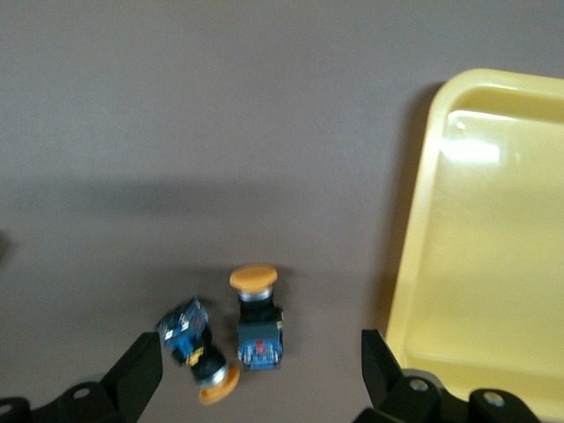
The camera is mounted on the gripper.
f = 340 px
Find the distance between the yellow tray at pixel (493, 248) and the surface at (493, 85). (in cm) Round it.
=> Around 13 cm
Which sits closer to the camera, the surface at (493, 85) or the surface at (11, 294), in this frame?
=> The surface at (493, 85)
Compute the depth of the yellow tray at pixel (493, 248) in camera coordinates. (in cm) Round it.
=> Around 29 cm
